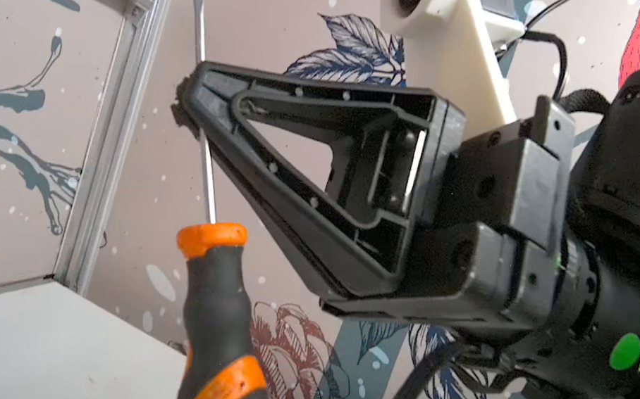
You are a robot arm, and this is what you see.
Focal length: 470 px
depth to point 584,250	185 millimeters
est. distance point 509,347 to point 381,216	76 millimeters
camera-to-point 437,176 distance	153 millimeters
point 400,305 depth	144 millimeters
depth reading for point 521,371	196 millimeters
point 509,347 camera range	174 millimeters
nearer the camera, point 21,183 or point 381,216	Point 381,216
